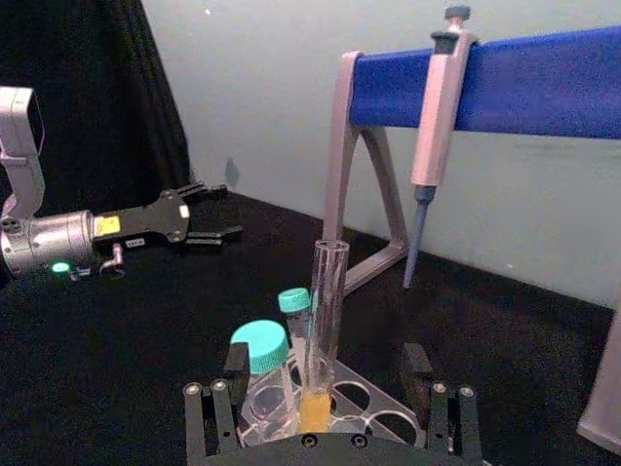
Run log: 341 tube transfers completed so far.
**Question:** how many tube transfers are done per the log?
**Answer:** The log says 341 tube transfers are done.

**Question:** Depth estimate for the rack at pixel <381, 423>, please. Give it in mm. Leave out the unit.
**Answer:** 297

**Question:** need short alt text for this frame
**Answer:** Wrist-camera view of a lab setup on a black surface, with tubes in a holder, a pipette hanging from a stand and another robot arm at left.

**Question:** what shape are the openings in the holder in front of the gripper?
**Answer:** The openings are round.

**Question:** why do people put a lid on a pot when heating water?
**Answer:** A lid traps heat and steam, so the water boils faster and uses less energy.

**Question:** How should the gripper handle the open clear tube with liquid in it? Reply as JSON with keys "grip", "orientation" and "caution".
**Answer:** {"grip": "gentle, around the upper part of the tube", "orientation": "keep upright", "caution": "lift straight up and move slowly, it has no cap and could spill"}

